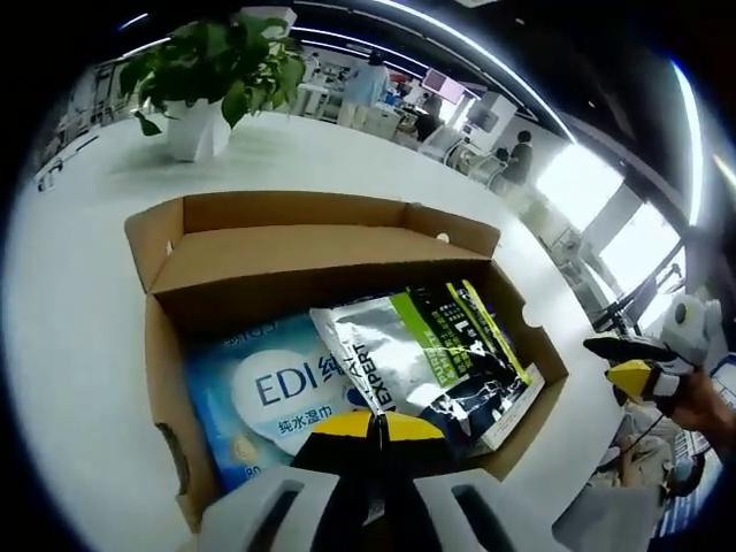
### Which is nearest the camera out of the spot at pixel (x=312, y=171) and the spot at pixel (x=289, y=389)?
the spot at pixel (x=289, y=389)

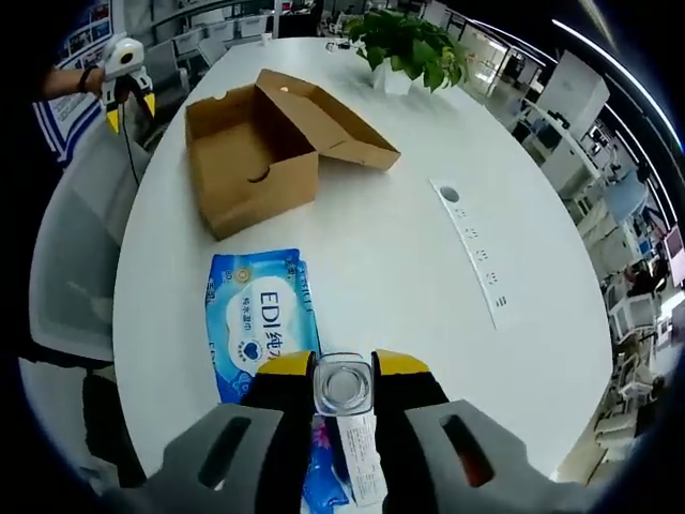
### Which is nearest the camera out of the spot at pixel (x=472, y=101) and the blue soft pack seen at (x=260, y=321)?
the blue soft pack seen at (x=260, y=321)

